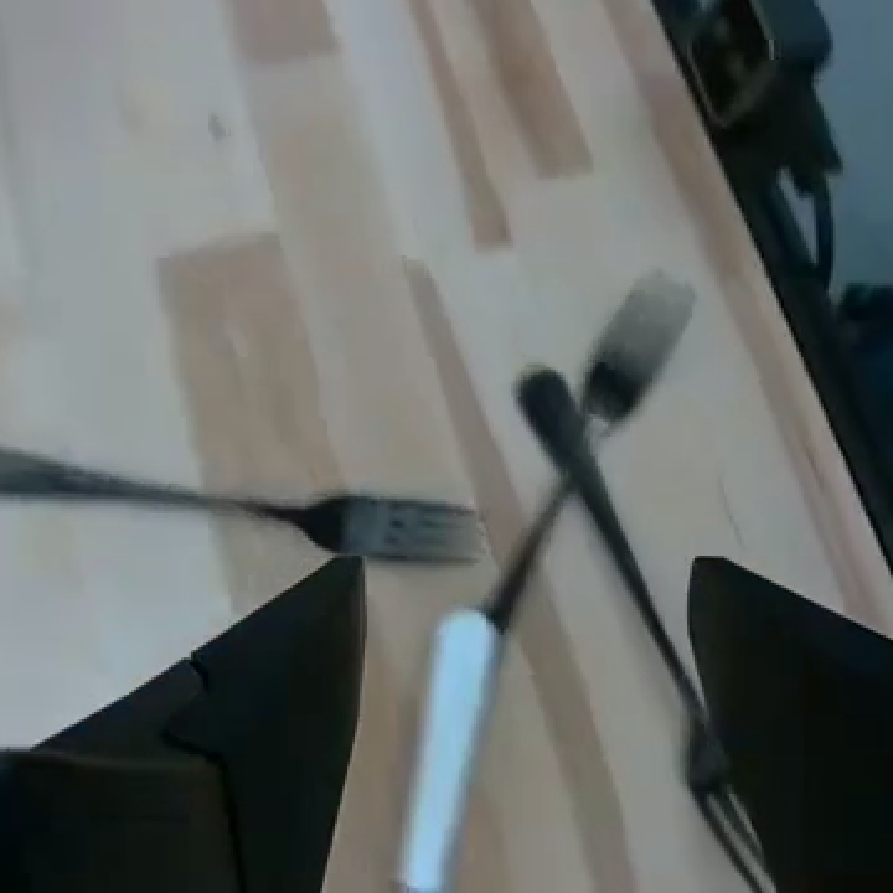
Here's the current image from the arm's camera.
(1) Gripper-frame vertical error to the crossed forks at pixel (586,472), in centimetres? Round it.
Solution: down 5 cm
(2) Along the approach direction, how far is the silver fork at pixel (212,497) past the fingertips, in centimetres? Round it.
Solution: 16 cm
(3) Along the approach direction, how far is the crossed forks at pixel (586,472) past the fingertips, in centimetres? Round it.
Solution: 18 cm
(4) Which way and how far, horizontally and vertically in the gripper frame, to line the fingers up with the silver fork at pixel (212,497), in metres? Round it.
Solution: left 0.09 m and down 0.05 m
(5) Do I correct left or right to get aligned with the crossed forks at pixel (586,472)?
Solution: right
